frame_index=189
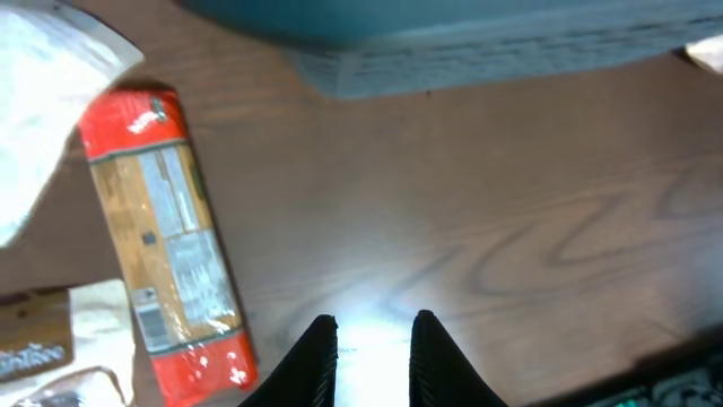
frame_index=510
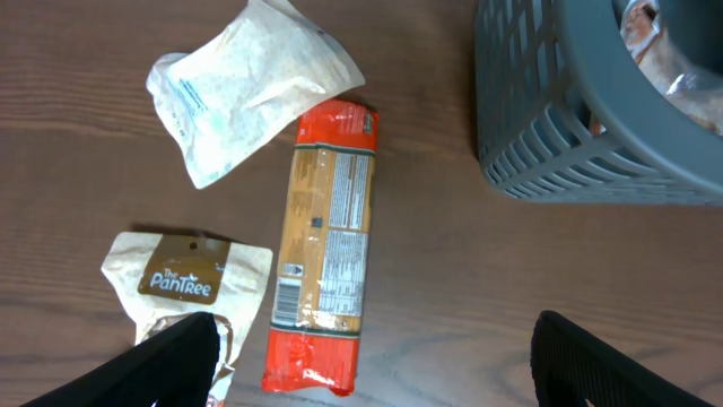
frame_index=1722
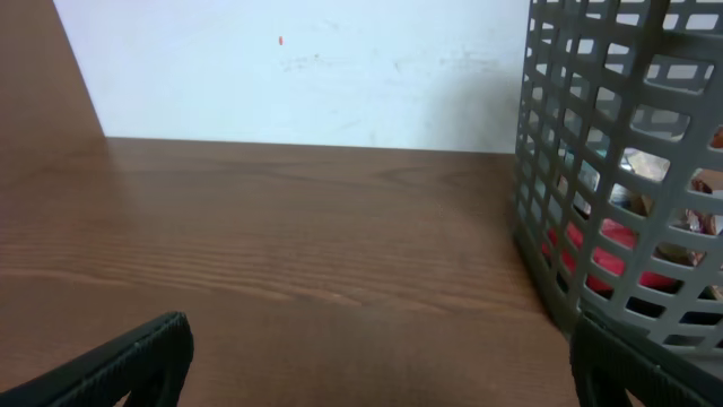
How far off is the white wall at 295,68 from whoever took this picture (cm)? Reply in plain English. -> From where the picture was taken, the white wall at 295,68 is about 57.3 centimetres away.
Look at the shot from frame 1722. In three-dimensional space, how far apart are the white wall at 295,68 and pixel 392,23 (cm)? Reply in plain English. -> As the crow flies, the white wall at 295,68 to pixel 392,23 is 16.3 centimetres.
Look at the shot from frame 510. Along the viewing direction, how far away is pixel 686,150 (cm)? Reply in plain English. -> The range from the camera to pixel 686,150 is 11.8 centimetres.
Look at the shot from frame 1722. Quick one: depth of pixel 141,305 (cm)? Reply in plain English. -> Looking through the camera, pixel 141,305 is about 32.0 centimetres away.
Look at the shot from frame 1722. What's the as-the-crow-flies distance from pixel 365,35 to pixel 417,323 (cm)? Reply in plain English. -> The distance of pixel 365,35 from pixel 417,323 is about 42.0 centimetres.
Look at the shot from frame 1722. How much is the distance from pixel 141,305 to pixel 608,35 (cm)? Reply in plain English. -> Taking depth into account, pixel 141,305 and pixel 608,35 are 39.5 centimetres apart.
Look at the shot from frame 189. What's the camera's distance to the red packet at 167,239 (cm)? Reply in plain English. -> Along the camera's viewing axis, the red packet at 167,239 is 32.3 centimetres out.
